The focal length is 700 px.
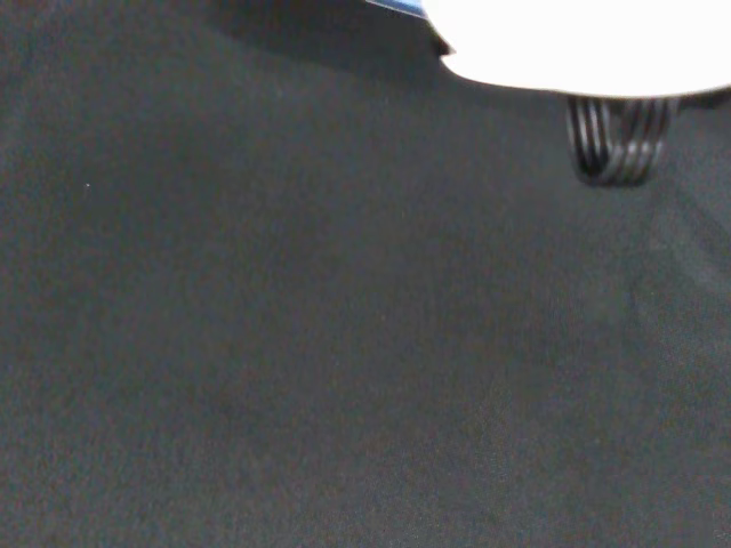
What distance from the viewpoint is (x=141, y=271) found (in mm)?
244

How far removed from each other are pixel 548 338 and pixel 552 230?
38 mm

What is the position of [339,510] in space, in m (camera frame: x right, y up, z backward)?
(-0.009, -0.076, -0.227)

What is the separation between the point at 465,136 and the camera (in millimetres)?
250

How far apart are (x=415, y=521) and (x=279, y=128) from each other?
143 millimetres

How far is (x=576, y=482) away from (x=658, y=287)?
0.07 m

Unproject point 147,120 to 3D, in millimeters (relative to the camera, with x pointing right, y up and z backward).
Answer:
(-80, 56, -255)

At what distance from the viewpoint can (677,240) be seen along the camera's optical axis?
240 mm

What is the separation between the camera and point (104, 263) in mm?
245

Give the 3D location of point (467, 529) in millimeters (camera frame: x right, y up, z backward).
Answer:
(32, -81, -224)

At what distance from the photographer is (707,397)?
23.0 centimetres

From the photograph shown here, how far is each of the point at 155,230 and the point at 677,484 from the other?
0.19m

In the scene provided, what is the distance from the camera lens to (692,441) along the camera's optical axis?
228 millimetres

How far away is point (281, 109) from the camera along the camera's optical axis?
25.4cm

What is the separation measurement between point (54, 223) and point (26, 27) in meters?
0.08

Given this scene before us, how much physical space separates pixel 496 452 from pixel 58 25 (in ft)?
0.73

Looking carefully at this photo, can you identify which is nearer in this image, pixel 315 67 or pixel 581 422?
pixel 581 422

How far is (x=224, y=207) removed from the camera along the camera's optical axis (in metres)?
0.25

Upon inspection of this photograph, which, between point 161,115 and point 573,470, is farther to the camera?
point 161,115

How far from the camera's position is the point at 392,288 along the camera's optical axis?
0.24 meters

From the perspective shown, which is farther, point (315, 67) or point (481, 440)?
point (315, 67)
